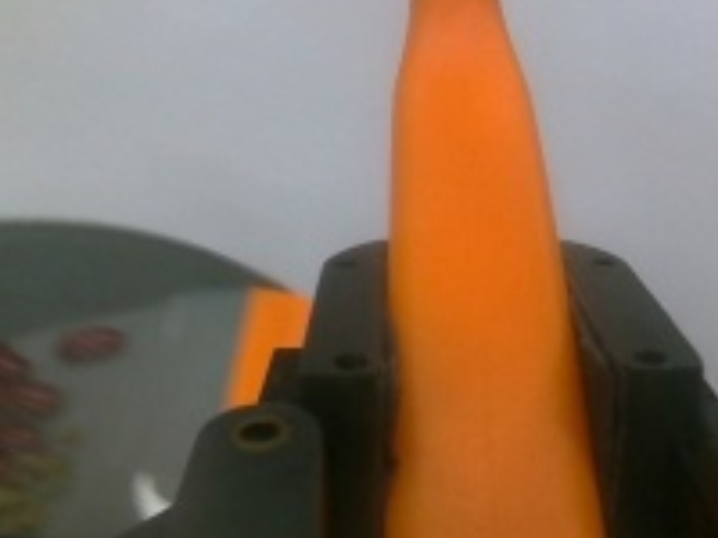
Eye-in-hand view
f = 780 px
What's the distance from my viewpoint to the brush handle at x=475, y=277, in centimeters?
9.5
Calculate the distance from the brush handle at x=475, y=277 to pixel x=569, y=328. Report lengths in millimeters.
13
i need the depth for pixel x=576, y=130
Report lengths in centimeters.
24.5
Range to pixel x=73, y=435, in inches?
7.3
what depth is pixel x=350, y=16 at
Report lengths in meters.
0.299
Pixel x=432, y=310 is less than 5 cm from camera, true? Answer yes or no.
No.
